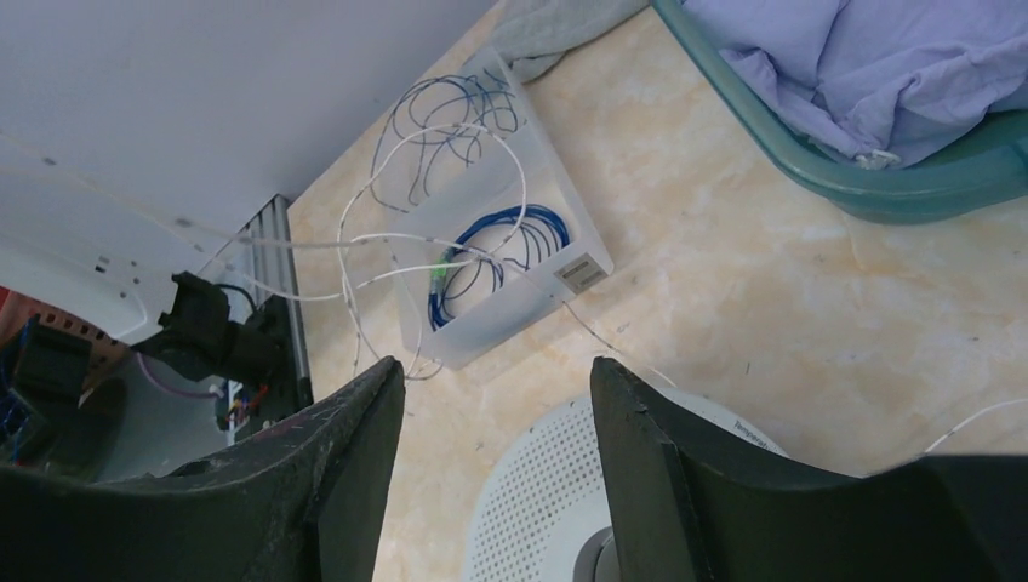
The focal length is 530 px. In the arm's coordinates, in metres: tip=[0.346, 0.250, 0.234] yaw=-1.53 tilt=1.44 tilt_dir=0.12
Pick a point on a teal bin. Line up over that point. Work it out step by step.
Teal bin: at (972, 176)
Spot straight below the gripper: (698, 493)
Gap right in the image ≈ 0.159 m
Gap up in the image ≈ 0.101 m
Image right, in the arm's axes = (cos(yaw), sin(yaw)) = (cos(-1.53), sin(-1.53)) = (0.041, -0.999)
Image up, in the arm's axes = (-sin(yaw), cos(yaw)) = (0.999, 0.041)
Move = gap right × image right + gap up × image up = 0.159 × (0.041, -0.999) + 0.101 × (0.999, 0.041) = (0.107, -0.155) m
Target = tip + move = (0.346, 0.250) + (0.107, -0.155) = (0.453, 0.095) m
Distance to move = √(0.107² + (-0.155)²) = 0.188 m
Already lined up (within 0.02 m)? 0.188 ≥ 0.02, so no
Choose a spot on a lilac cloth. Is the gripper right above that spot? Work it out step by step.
Lilac cloth: at (879, 73)
Spot straight below the gripper: (698, 493)
Gap right in the image ≈ 0.156 m
Gap up in the image ≈ 0.200 m
Image right, in the arm's axes = (cos(yaw), sin(yaw)) = (cos(-1.53), sin(-1.53)) = (0.041, -0.999)
Image up, in the arm's axes = (-sin(yaw), cos(yaw)) = (0.999, 0.041)
Move = gap right × image right + gap up × image up = 0.156 × (0.041, -0.999) + 0.200 × (0.999, 0.041) = (0.206, -0.148) m
Target = tip + move = (0.346, 0.250) + (0.206, -0.148) = (0.552, 0.102) m
Distance to move = √(0.206² + (-0.148)²) = 0.254 m
Lined up (within 0.02 m)? 0.254 ≥ 0.02, so no
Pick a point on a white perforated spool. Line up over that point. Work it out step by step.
White perforated spool: at (547, 473)
Spot straight below the gripper: (698, 493)
Gap right in the image ≈ -0.068 m
Gap up in the image ≈ 0.008 m
Image right, in the arm's axes = (cos(yaw), sin(yaw)) = (cos(-1.53), sin(-1.53)) = (0.041, -0.999)
Image up, in the arm's axes = (-sin(yaw), cos(yaw)) = (0.999, 0.041)
Move = gap right × image right + gap up × image up = -0.068 × (0.041, -0.999) + 0.008 × (0.999, 0.041) = (0.005, 0.068) m
Target = tip + move = (0.346, 0.250) + (0.005, 0.068) = (0.351, 0.318) m
Distance to move = √(0.005² + 0.068²) = 0.068 m
Already lined up (within 0.02 m)? 0.068 ≥ 0.02, so no
